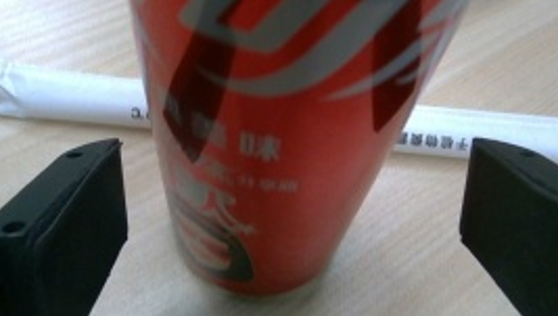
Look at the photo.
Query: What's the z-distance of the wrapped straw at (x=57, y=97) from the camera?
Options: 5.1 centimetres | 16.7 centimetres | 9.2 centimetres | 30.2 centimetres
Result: 16.7 centimetres
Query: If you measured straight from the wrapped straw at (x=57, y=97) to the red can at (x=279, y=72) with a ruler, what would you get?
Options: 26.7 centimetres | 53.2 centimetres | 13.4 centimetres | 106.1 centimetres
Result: 13.4 centimetres
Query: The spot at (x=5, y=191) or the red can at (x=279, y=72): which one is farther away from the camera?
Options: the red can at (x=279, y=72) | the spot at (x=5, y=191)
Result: the spot at (x=5, y=191)
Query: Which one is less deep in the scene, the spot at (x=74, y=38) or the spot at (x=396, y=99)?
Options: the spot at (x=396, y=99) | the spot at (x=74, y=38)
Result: the spot at (x=396, y=99)
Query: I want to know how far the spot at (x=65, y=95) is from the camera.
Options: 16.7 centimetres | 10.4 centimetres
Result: 16.7 centimetres
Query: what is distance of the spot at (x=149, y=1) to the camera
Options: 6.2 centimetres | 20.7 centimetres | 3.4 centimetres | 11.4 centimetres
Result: 6.2 centimetres
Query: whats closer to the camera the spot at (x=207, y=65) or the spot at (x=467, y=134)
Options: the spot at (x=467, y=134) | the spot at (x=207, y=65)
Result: the spot at (x=207, y=65)
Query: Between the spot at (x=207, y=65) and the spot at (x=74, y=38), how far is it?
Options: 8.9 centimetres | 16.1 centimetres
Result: 16.1 centimetres
